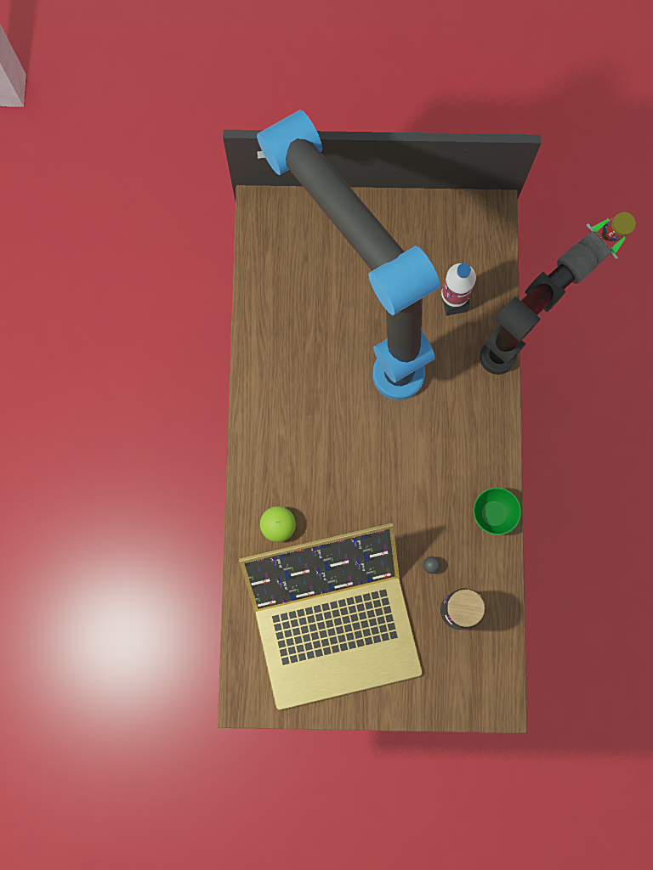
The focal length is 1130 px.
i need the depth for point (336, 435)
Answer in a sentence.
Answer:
Relative to the camera, point (336, 435) sits at a depth of 8.6 feet.
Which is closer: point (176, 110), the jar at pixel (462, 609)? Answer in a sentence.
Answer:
Between the jar at pixel (462, 609) and point (176, 110), the nearer to the camera turns out to be the jar at pixel (462, 609).
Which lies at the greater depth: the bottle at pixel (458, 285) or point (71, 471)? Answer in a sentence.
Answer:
Between the bottle at pixel (458, 285) and point (71, 471), the more distant from the lens is point (71, 471).
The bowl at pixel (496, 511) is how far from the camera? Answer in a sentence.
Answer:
In this image, the depth of the bowl at pixel (496, 511) is roughly 8.5 feet.
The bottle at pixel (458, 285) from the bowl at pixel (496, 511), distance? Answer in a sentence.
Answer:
The direct distance between the bottle at pixel (458, 285) and the bowl at pixel (496, 511) works out to 1.7 feet.
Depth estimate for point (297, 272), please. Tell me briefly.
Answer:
Point (297, 272) sits 8.9 feet from the camera.
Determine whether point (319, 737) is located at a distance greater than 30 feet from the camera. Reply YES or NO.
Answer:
NO
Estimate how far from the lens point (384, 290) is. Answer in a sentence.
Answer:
Relative to the camera, point (384, 290) sits at a depth of 6.8 feet.
